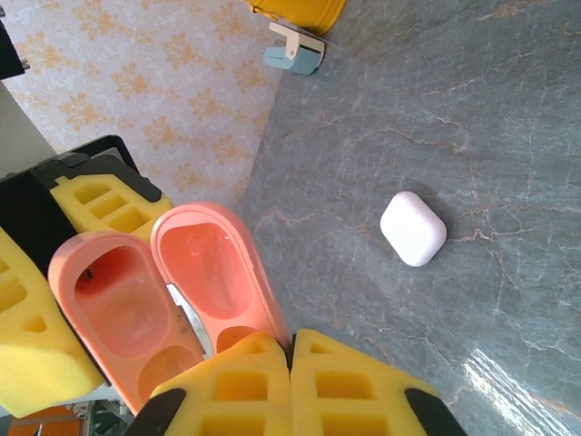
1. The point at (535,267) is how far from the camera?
Looks like 213 mm.
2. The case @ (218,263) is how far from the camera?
Looks like 88 mm.
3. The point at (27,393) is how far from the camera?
Looks like 89 mm.
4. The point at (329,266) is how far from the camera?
Looks like 396 mm.
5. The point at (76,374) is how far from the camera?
Looks like 84 mm.
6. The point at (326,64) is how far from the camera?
Looks like 468 mm.
